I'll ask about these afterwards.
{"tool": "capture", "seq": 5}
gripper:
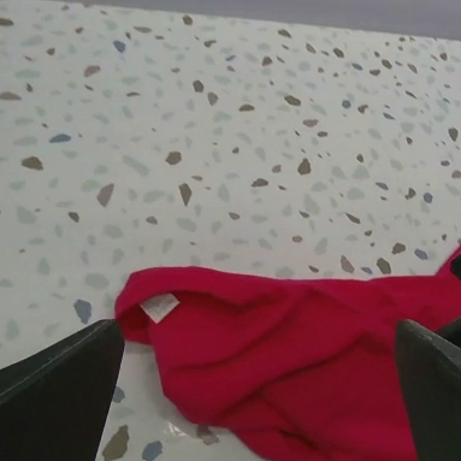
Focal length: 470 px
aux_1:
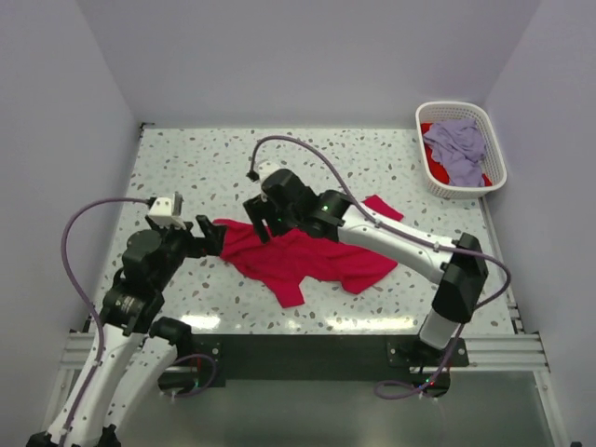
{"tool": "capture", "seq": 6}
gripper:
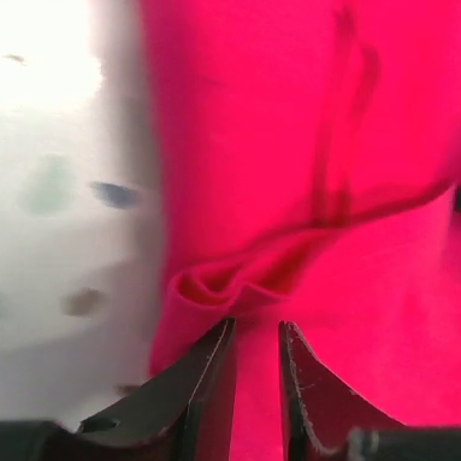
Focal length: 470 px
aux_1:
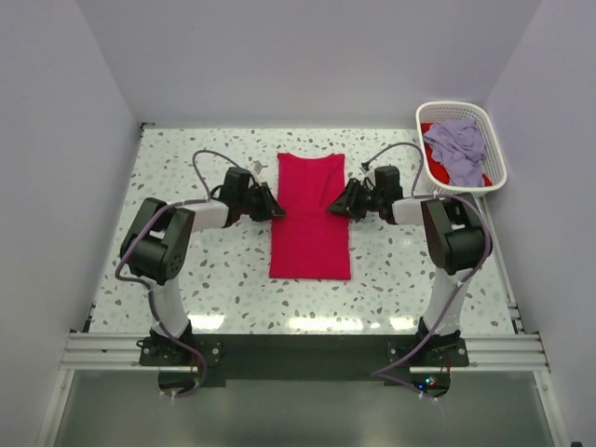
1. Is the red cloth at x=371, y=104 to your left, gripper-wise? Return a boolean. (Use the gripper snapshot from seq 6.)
False
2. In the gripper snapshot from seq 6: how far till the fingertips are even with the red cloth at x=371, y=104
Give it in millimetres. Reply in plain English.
The along-axis distance from the fingertips to the red cloth at x=371, y=104 works out to 92 mm.
